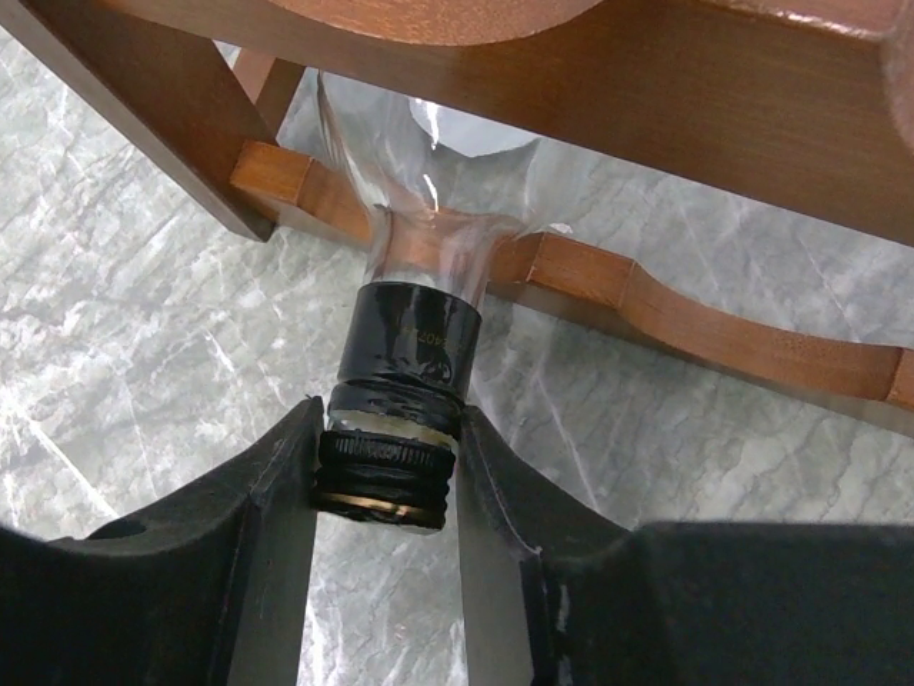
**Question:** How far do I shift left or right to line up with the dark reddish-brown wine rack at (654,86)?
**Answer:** Around 36 millimetres to the right.

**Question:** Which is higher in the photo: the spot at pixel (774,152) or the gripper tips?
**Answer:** The spot at pixel (774,152) is higher in the photo.

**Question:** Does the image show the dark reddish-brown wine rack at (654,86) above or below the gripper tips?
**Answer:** In the image, the dark reddish-brown wine rack at (654,86) is above the gripper tips.

